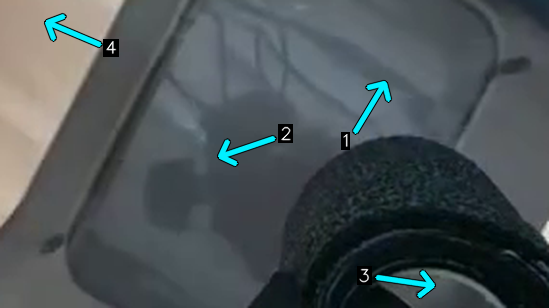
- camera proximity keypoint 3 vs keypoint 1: keypoint 3
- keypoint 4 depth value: 25 centimetres
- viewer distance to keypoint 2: 25 centimetres
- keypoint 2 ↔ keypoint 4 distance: 9 centimetres
